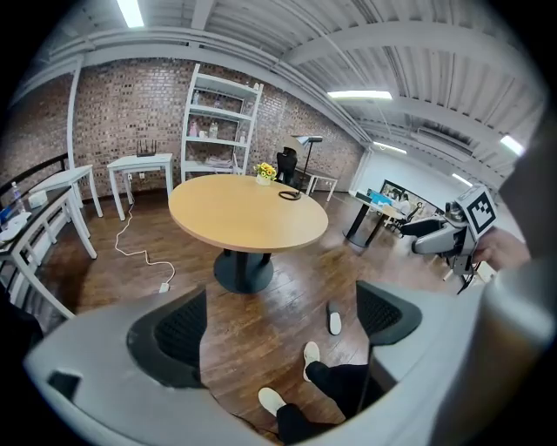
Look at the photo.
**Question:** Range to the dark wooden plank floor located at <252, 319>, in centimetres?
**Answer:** 87

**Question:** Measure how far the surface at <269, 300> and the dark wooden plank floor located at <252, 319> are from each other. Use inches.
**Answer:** 9

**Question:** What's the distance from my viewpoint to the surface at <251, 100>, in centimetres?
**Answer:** 207

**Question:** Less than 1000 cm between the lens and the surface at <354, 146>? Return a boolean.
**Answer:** true

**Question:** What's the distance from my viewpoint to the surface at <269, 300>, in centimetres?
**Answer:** 105

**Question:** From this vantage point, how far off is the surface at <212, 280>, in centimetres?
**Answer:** 105

